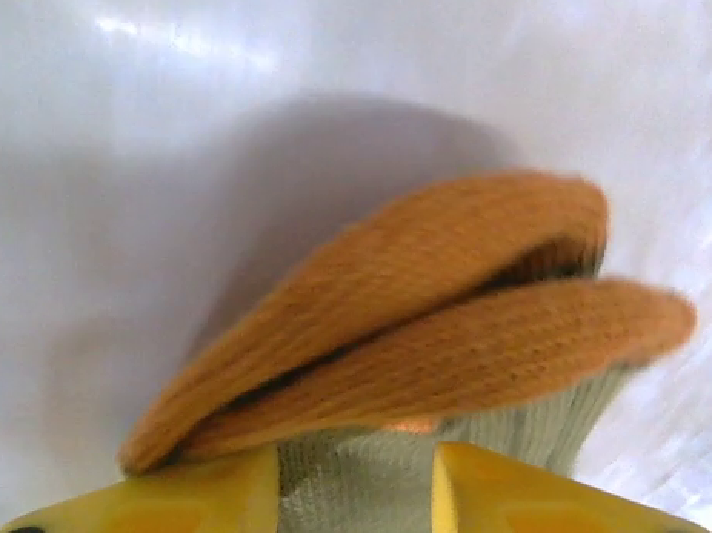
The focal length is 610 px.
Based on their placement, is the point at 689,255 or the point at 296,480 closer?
the point at 296,480

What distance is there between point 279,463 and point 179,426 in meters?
0.023

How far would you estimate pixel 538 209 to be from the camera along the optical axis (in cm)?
8.2

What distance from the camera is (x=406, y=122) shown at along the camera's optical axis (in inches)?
3.20

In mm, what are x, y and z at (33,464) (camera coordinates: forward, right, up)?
(74, -40, -24)

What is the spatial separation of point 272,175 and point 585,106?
5.8 centimetres

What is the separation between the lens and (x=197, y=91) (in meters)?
0.063

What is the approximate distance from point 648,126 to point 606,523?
7.7 centimetres

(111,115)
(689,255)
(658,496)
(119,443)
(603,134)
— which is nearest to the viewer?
(111,115)

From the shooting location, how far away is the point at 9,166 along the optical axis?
5.7cm

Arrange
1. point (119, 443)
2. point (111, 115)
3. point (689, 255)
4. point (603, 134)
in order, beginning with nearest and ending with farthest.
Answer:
point (111, 115)
point (119, 443)
point (603, 134)
point (689, 255)

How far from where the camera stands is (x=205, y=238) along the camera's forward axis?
0.073m

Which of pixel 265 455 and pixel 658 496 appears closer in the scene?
pixel 265 455

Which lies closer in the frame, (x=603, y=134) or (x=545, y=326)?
(x=545, y=326)

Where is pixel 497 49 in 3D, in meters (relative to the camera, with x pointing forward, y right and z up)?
(0.084, 0.020, 0.030)

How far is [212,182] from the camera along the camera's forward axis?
0.228 ft

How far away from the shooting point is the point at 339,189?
0.263 feet

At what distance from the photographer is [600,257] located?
98 mm

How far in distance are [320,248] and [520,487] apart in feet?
0.131

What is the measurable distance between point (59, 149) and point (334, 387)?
1.65 inches

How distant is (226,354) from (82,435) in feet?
0.071

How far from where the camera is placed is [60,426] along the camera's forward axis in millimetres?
74

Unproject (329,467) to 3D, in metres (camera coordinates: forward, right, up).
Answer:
(0.098, -0.004, -0.032)
